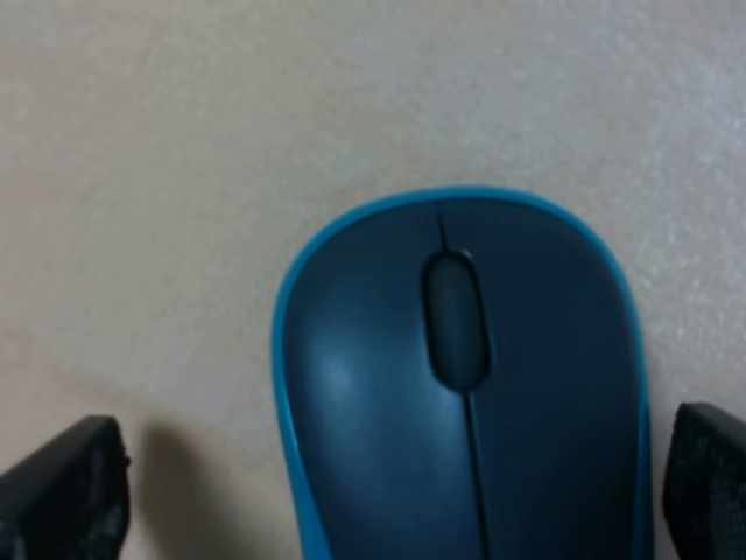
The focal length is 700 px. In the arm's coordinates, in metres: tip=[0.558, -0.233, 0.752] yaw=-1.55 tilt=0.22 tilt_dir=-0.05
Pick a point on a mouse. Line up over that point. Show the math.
Mouse: at (459, 382)
Going straight down, the gripper lands at: (396, 465)
Error right in the picture ≈ 0.007 m
Error up in the picture ≈ 0.021 m
Picture right, in the arm's axes = (cos(yaw), sin(yaw)) = (cos(-1.55), sin(-1.55)) = (0.021, -1.000)
Picture up, in the arm's axes = (-sin(yaw), cos(yaw)) = (1.000, 0.021)
Move = error right × picture right + error up × picture up = 0.007 × (0.021, -1.000) + 0.021 × (1.000, 0.021) = (0.021, -0.007) m
Target = tip + move = (0.558, -0.233) + (0.021, -0.007) = (0.579, -0.240) m
Distance to move = √(0.021² + (-0.007)²) = 0.022 m
Lined up before moving (within 0.02 m)? 0.022 ≥ 0.02, so no
